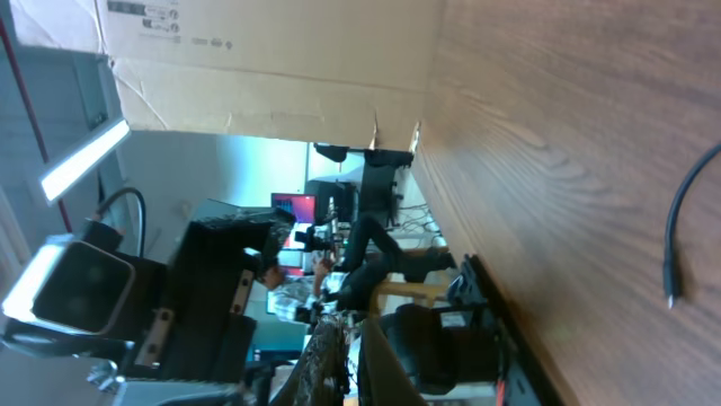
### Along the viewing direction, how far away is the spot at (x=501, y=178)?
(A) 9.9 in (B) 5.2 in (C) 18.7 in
C

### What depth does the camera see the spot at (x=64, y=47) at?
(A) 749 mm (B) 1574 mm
A

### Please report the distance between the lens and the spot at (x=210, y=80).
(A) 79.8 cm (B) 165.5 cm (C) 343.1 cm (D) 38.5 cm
A

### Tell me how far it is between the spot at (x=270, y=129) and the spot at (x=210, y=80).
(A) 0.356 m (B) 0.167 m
B

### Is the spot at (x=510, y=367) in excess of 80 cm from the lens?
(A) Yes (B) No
B

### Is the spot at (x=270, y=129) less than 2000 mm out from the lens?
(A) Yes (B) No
A

